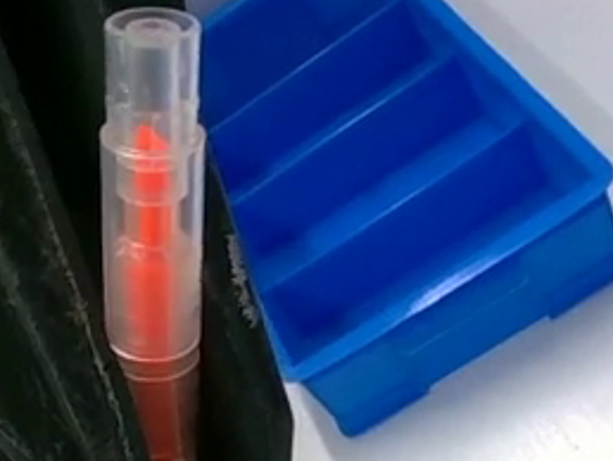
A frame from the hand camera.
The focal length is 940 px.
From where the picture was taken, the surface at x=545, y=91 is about 25.7 inches away.
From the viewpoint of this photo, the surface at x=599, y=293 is 21.3 inches away.
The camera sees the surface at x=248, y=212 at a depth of 25.0 inches.
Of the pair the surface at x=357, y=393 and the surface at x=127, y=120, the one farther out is the surface at x=357, y=393.
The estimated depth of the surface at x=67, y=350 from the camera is 3.6 inches.
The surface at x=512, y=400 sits 20.6 inches from the camera.
